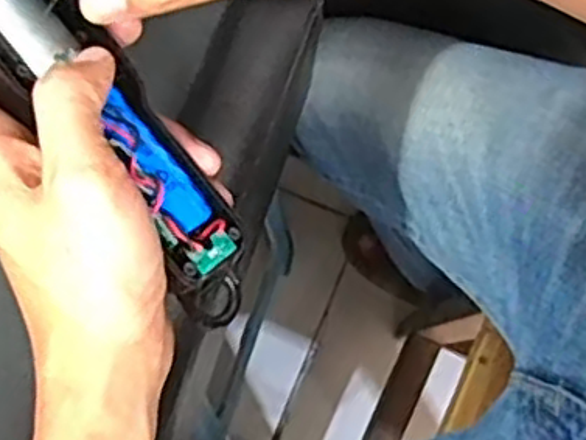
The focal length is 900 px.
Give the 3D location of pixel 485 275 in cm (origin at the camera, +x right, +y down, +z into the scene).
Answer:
(12.6, 3.7, 61.1)

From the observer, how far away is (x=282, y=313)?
1154 millimetres

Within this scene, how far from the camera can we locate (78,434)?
0.930ft

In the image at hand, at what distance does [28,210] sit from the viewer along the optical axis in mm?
289

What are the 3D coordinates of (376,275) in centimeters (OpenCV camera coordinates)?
(10.1, 6.8, 112.1)

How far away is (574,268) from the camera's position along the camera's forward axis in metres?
0.554

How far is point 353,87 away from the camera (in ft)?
2.246

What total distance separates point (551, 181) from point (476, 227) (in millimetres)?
58

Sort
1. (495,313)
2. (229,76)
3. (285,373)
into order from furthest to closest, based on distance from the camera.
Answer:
(285,373) > (495,313) > (229,76)

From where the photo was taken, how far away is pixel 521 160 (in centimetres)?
58.8

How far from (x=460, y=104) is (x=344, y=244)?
1.636 ft

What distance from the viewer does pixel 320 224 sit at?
1.159m

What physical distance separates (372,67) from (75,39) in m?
0.378

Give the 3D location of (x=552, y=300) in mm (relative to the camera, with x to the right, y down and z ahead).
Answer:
(153, 48, 554)

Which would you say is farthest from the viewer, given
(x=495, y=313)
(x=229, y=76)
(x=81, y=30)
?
(x=495, y=313)

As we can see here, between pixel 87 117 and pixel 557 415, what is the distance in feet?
1.130

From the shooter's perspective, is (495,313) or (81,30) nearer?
(81,30)

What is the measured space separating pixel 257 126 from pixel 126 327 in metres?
0.280

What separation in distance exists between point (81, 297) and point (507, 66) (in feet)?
1.455

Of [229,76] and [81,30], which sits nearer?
[81,30]

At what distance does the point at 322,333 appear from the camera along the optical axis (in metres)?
1.153

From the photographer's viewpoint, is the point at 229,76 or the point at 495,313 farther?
the point at 495,313

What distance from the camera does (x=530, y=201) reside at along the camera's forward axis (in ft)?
1.897
